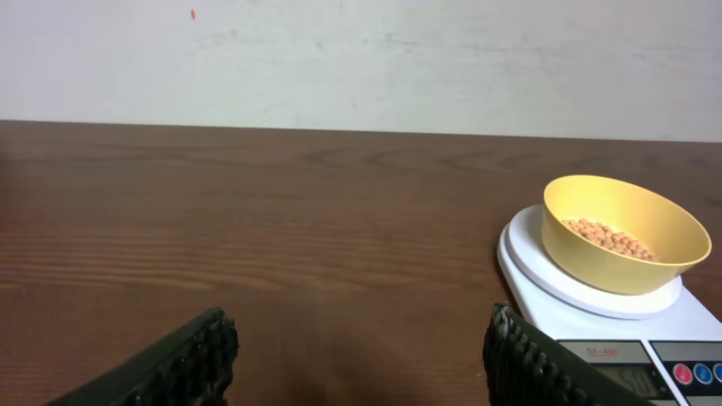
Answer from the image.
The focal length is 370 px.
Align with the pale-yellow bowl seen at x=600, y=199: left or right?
right
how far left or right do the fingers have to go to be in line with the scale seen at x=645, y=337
right 8.3 inches
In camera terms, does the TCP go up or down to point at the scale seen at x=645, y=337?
down
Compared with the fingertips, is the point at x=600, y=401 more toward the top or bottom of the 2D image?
bottom
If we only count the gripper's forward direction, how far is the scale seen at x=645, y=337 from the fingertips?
approximately 5.0 inches
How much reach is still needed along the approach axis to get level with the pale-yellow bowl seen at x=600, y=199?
approximately 9.4 inches
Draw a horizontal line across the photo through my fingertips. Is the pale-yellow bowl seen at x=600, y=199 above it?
yes
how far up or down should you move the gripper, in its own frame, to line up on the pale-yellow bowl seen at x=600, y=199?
down 2.9 inches
